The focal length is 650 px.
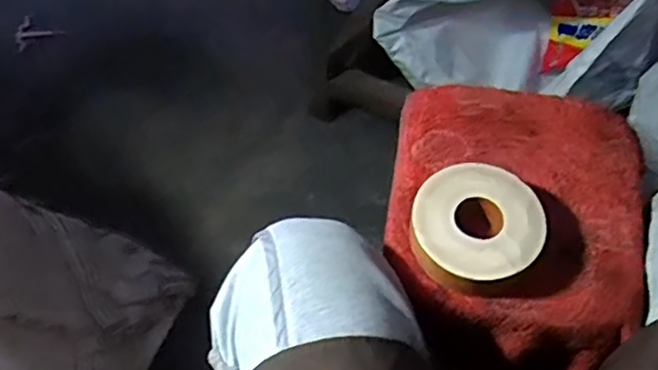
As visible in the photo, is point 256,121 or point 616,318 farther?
point 256,121

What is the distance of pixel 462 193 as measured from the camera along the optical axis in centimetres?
50.1

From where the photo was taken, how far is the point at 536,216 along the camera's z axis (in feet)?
1.621

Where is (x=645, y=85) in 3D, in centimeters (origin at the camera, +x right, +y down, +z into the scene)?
(30.0, -9.5, 61.5)

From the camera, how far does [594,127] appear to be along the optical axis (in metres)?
0.570

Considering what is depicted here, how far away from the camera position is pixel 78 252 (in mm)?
864

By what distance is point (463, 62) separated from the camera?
40.25 inches

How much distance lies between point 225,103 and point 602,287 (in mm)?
675

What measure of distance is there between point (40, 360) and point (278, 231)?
1.226ft

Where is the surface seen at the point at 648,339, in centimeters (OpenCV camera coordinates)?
(22.0, 10.7, 44.6)

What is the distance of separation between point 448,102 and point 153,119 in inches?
23.28

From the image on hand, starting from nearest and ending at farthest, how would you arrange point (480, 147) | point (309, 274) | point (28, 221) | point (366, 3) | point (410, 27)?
point (309, 274), point (480, 147), point (28, 221), point (410, 27), point (366, 3)

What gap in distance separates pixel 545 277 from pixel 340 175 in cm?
56.8

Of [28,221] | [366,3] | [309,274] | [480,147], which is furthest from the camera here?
[366,3]

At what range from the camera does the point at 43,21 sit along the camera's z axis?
1231 mm

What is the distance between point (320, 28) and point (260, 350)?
2.059 feet

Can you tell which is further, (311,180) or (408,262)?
(311,180)

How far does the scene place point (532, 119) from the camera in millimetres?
578

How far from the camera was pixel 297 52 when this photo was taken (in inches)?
39.44

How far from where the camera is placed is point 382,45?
3.135 feet

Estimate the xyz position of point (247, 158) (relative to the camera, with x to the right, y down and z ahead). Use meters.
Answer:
(-0.133, -0.043, 1.047)

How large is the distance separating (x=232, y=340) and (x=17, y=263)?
391 millimetres
